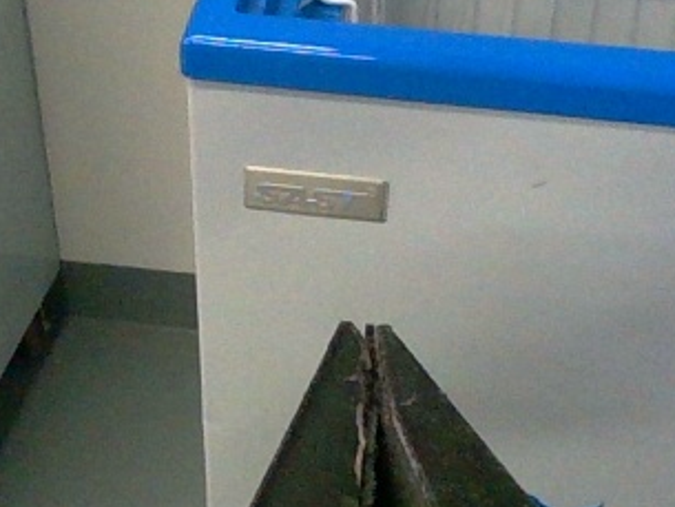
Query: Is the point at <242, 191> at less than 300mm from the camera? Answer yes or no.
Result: No
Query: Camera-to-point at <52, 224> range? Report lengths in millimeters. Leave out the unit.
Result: 1179
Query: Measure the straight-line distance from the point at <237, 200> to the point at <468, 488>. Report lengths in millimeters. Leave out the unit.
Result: 370
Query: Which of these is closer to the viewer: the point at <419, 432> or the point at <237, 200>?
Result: point at <419, 432>
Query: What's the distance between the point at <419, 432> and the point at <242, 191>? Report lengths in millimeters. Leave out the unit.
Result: 361
